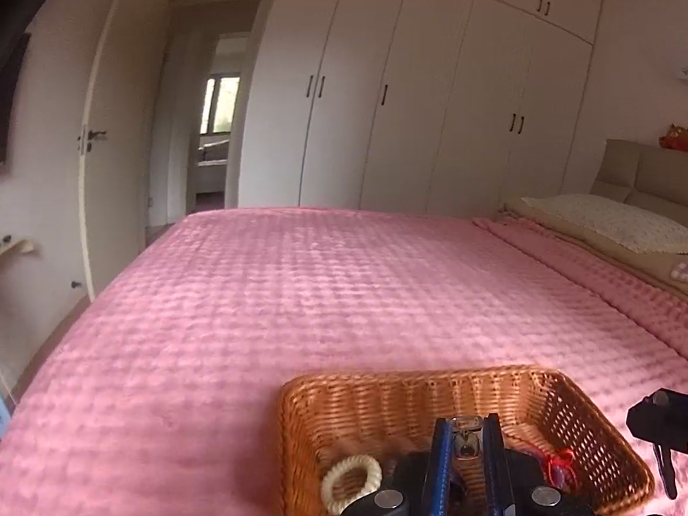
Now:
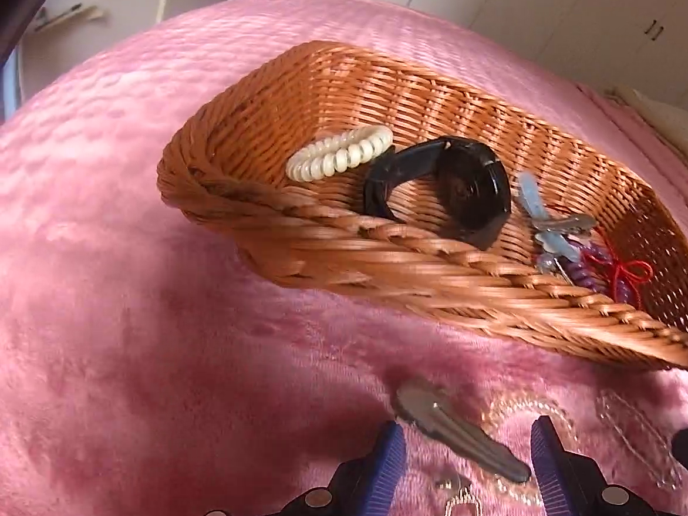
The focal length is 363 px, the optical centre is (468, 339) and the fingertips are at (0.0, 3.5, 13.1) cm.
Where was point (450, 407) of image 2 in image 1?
out of view
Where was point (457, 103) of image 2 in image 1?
[399, 393]
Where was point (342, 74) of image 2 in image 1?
[312, 402]
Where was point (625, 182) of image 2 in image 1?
[538, 378]
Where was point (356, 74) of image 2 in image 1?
[321, 398]
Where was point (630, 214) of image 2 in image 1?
[549, 399]
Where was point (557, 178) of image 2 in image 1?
[488, 404]
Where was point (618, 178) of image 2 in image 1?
[532, 378]
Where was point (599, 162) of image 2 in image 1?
[513, 376]
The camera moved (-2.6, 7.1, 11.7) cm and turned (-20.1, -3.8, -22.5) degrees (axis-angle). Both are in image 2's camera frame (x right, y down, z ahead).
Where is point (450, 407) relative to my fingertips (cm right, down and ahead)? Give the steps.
Match in image 1: out of view, so can't triangulate
Estimated depth ≈ 12.9 cm
Right of the camera = (x − centre x) × depth / focal length = (450 − 468) × 12.9 / 363 = -0.6 cm
Down from the camera = (y − centre y) × depth / focal length = (407 − 339) × 12.9 / 363 = 2.4 cm
Offset = (right, down, depth) − fingertips = (-0.6, 2.4, 12.9) − (0.0, 3.5, 13.1) = (-0.6, -1.1, -0.2) cm
If I closed now, would that point be between the fingertips? maybe
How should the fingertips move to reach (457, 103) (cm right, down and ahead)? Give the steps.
Match in image 1: (399, 393)
Lens distortion: too large to triangulate
Estimated depth ≈ 20.8 cm
Right of the camera ≈ -0.8 cm
Down from the camera ≈ -16.0 cm
Offset = (right, down, depth) − fingertips = (-0.8, -16.0, 20.8) − (0.0, 3.5, 13.1) = (-0.8, -19.5, 7.7) cm
If I closed now, would that point be between the fingertips? no
